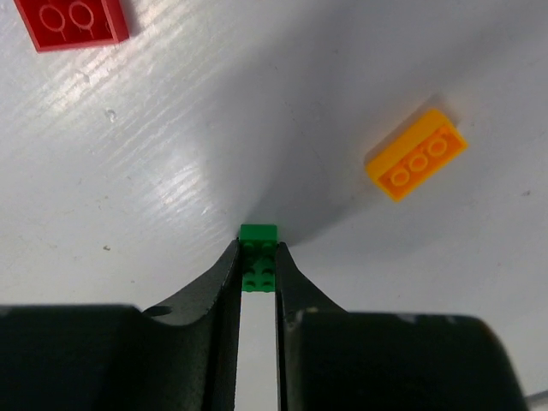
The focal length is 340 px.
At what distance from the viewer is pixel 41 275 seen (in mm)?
159

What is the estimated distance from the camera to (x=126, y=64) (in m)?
0.107

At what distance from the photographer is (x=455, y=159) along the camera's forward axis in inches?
5.11

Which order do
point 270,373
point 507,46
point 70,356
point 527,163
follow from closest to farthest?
point 70,356
point 507,46
point 527,163
point 270,373

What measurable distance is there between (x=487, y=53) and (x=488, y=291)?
0.408ft

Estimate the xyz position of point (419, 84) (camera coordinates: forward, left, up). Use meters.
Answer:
(0.113, -0.050, 0.042)

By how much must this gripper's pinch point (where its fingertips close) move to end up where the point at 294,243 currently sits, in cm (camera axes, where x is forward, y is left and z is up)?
(0.3, -1.6, 0.1)

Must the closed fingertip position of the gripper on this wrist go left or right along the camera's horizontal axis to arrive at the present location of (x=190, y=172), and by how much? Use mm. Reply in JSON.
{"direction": "left", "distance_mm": 26}

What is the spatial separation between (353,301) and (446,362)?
153 mm

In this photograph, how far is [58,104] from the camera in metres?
0.113

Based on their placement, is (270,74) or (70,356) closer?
(70,356)

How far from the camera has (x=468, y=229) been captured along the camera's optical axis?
0.494 feet

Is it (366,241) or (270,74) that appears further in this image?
(366,241)

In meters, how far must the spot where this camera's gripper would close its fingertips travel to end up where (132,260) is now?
0.060

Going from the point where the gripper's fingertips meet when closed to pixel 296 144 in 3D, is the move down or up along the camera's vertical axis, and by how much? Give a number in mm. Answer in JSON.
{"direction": "up", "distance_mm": 41}

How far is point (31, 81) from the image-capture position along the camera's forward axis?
10.9 cm

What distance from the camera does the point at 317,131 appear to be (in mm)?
122

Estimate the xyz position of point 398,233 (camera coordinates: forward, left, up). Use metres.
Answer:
(0.150, -0.057, -0.012)

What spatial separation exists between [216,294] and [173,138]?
0.063 m

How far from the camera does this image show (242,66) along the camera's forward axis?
108 millimetres

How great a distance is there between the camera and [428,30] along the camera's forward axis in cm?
10.3

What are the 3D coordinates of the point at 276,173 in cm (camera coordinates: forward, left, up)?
(13.1, -0.2, 1.3)

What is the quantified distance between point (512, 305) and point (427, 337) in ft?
0.640

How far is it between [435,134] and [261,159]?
6.2 centimetres

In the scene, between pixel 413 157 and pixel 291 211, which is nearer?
pixel 413 157

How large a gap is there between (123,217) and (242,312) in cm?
8.0

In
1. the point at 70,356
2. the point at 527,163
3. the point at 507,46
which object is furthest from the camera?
the point at 527,163
